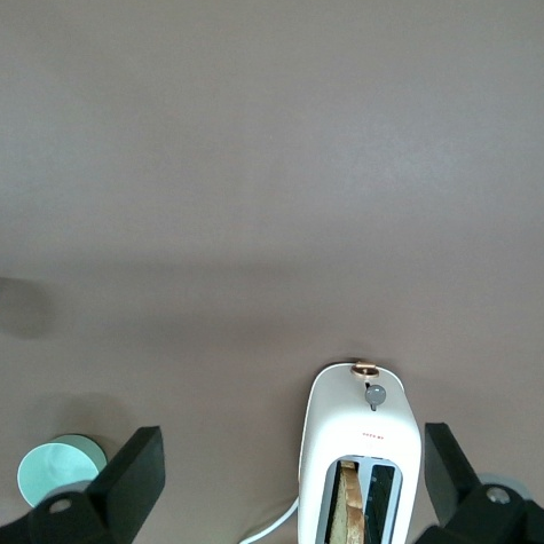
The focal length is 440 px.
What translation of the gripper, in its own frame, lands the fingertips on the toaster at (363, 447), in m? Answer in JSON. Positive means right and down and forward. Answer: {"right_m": 0.059, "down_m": 0.176, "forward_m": 0.315}
